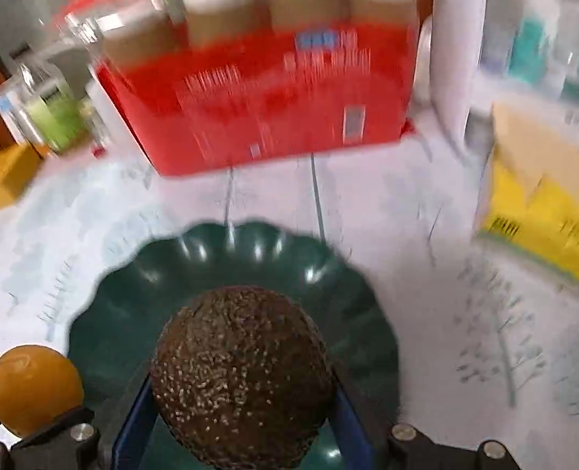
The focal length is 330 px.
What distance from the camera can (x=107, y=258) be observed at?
11.18 inches

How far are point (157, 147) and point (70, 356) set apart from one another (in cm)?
21.1

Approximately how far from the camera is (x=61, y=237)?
311 millimetres

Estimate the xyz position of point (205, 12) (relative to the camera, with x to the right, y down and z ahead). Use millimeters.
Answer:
(-55, -171, 202)

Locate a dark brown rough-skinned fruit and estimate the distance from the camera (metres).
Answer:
(243, 379), 0.081 metres

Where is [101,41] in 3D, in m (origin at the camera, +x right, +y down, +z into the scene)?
(-0.139, -0.162, 0.199)

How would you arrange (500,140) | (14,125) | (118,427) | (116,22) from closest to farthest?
(118,427) < (116,22) < (500,140) < (14,125)

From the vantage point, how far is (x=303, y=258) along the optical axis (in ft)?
0.785

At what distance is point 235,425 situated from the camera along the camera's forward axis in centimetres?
7.7

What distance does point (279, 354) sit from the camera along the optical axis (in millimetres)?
86

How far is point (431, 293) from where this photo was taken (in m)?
0.236

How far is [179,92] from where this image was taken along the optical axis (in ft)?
0.806

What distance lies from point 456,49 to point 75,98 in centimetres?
47.9

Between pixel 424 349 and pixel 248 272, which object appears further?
pixel 248 272

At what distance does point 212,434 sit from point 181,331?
32mm

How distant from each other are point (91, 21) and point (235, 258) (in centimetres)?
23.3

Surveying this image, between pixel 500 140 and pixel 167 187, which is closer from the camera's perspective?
pixel 500 140

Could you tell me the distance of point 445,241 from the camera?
0.266 m
